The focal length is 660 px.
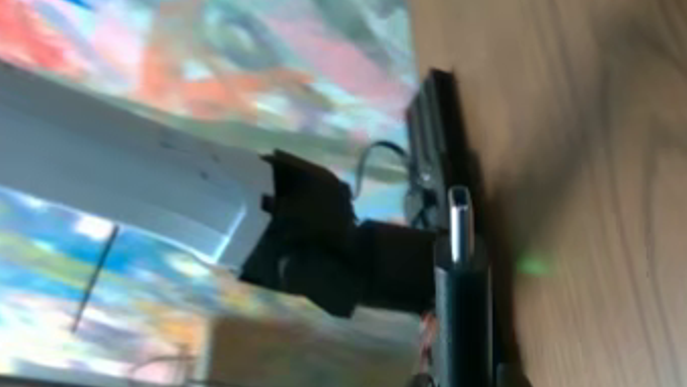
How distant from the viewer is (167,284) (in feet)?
5.19

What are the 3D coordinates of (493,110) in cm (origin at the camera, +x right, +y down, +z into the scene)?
(11.9, -6.5, 50.5)

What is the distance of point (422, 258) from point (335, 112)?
28.64 inches

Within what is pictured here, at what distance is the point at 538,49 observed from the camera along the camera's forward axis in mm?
456

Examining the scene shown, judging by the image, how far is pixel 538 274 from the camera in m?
0.41

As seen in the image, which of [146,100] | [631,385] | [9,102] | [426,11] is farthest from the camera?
[146,100]

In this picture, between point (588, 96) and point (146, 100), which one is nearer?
point (588, 96)

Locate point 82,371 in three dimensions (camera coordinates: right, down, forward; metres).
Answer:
(-0.699, 0.487, 1.926)

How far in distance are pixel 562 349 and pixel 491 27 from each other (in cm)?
28.4

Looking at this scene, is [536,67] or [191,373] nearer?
[536,67]

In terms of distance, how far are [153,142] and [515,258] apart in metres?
0.24

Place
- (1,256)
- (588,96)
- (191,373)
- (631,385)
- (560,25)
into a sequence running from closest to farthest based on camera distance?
(631,385), (588,96), (560,25), (1,256), (191,373)

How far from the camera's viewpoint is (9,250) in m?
1.47

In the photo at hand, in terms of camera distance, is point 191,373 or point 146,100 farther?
point 191,373

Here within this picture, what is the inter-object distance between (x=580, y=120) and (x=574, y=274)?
0.10 meters

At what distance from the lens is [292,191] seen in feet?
1.40

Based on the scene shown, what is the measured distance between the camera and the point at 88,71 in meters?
1.09

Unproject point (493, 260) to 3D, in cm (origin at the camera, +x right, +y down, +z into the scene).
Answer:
(10.9, 4.8, 46.3)

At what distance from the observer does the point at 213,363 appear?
5.330 feet

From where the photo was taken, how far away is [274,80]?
1.10 metres

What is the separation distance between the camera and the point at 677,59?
1.048ft

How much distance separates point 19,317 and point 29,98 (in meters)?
1.49

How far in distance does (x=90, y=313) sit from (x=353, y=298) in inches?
54.47
